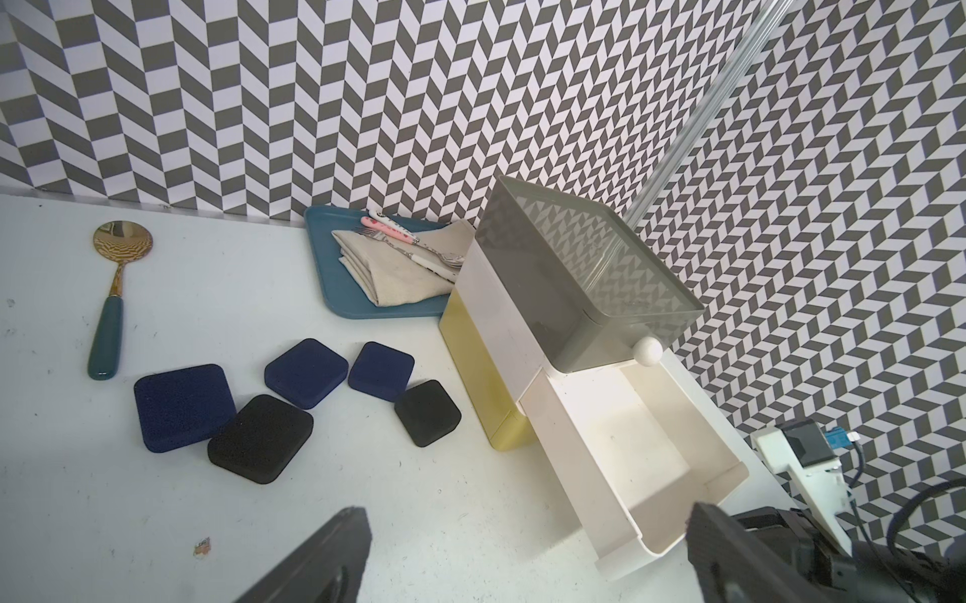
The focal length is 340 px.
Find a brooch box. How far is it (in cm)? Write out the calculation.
Position in the image: (260, 439)
Edges: (234, 417), (289, 461)
Size in pixels = sqrt((289 - 234)**2 + (461 - 417)**2) = 70 px
Actual size ~ 6.1 cm
Distance = focal length * actual size / size in pixels = 340 * 6.1 / 70 = 29.6 cm
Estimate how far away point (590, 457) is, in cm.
28.6
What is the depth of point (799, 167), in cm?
61.2
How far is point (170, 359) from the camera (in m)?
0.31
